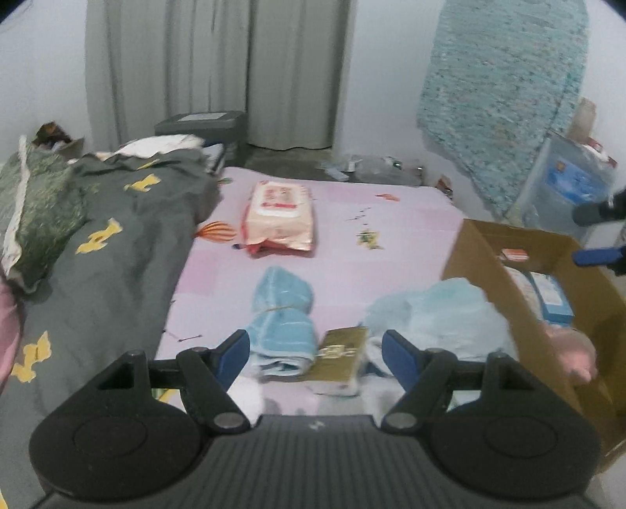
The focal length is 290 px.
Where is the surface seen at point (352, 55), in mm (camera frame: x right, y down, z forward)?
(242, -1438, 1623)

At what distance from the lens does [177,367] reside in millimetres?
87

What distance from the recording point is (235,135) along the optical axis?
65.23 inches

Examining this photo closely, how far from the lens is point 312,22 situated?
166.3 cm

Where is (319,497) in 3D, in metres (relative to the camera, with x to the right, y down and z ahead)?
(0.000, 0.039, 0.038)

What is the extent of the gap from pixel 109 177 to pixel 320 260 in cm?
58.8

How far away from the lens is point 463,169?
1.491 metres

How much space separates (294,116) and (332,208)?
1.910 metres

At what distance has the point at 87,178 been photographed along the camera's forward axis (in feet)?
1.964

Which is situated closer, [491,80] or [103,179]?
[103,179]

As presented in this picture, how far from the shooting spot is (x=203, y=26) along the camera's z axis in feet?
5.237

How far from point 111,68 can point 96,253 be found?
2.674 metres

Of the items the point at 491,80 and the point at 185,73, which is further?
the point at 185,73

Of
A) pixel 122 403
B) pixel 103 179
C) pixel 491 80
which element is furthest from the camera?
pixel 491 80

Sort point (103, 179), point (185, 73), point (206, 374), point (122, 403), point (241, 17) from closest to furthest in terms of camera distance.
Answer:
point (122, 403), point (206, 374), point (103, 179), point (241, 17), point (185, 73)

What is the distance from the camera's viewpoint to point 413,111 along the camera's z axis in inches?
72.62

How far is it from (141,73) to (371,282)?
2656 mm

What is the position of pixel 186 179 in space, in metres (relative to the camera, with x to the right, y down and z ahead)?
(-0.253, -0.163, 0.507)

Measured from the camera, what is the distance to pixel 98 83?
161.4 centimetres

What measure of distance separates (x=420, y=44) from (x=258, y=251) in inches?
78.46

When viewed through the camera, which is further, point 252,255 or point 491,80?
point 491,80

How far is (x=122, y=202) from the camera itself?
40.9 centimetres

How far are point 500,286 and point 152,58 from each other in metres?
2.753
